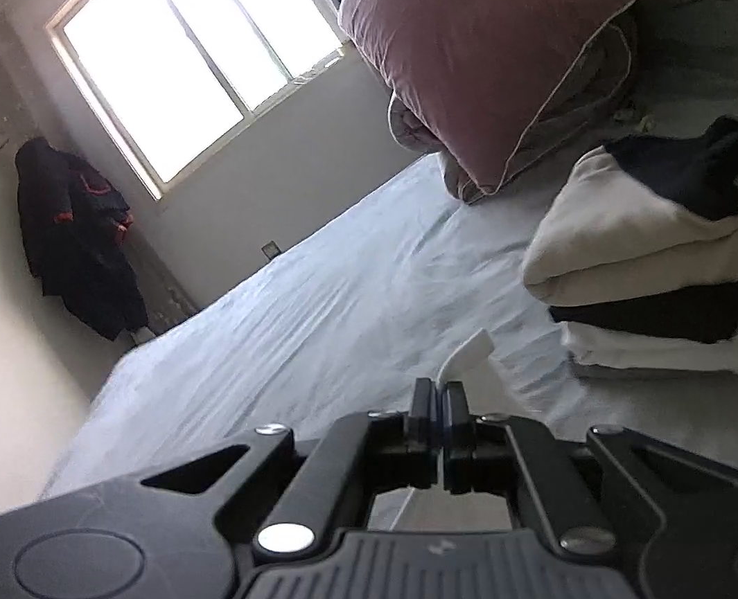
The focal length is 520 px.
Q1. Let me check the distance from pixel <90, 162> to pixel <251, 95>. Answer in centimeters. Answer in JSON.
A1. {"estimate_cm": 99.6}

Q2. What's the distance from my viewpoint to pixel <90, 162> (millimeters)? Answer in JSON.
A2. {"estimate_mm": 2519}

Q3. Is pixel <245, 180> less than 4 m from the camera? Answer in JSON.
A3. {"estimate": true}

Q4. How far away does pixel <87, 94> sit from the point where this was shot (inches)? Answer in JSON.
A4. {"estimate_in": 94.5}

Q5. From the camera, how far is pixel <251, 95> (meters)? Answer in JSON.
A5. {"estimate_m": 2.517}

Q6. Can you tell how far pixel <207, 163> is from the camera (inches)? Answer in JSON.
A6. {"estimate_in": 99.4}

